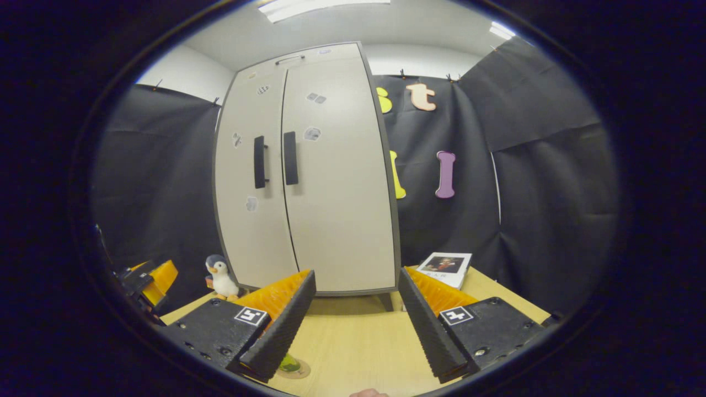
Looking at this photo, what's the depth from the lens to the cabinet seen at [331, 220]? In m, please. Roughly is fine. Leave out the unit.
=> 0.41
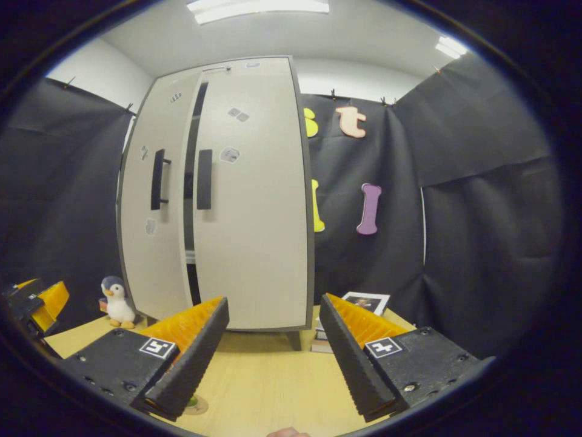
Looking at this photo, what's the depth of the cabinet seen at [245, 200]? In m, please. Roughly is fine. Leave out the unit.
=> 0.40
